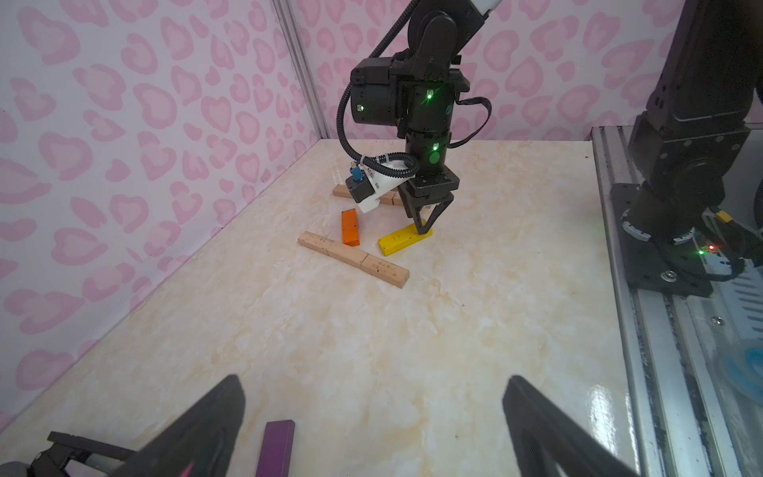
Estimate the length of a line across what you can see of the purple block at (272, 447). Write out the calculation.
Actual size ≈ 3.3 cm
Endpoints: (261, 446), (291, 450)
Apparent size = sqrt((291 - 261)^2 + (450 - 446)^2) = 30 px
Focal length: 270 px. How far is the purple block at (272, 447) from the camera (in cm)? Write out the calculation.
Depth = focal length * actual size / apparent size = 270 * 3.3 / 30 = 29.7 cm
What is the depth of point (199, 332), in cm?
41.9
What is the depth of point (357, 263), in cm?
43.3
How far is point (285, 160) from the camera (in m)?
0.79
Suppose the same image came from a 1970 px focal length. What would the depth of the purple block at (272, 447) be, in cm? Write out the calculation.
Depth = focal length * actual size / apparent size = 1970 * 3.3 / 30 = 216.7 cm
